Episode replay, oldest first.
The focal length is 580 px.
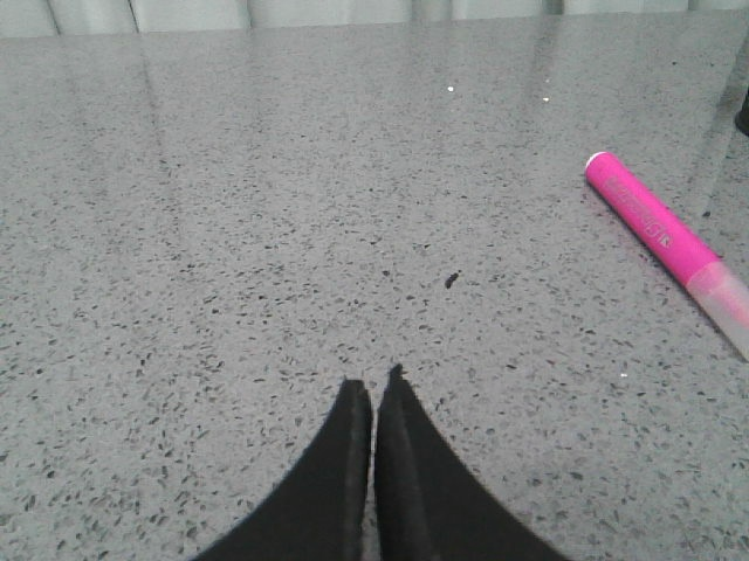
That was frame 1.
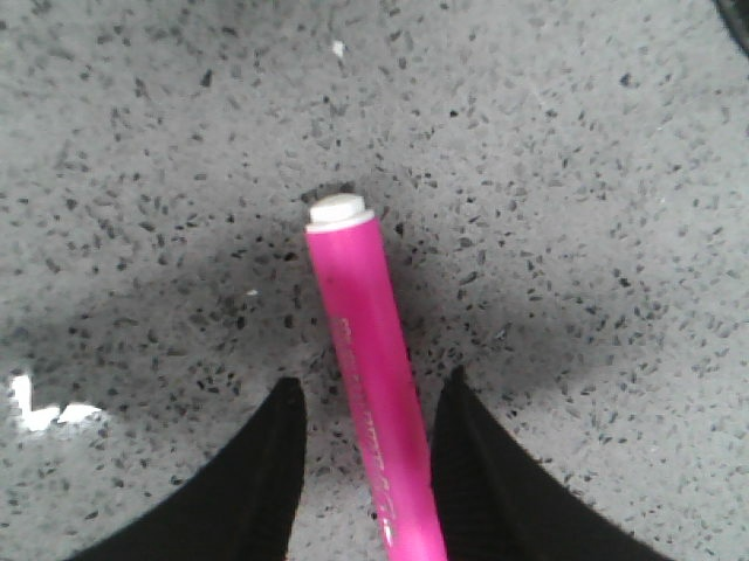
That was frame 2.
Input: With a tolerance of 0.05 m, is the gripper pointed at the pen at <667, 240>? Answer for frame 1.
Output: no
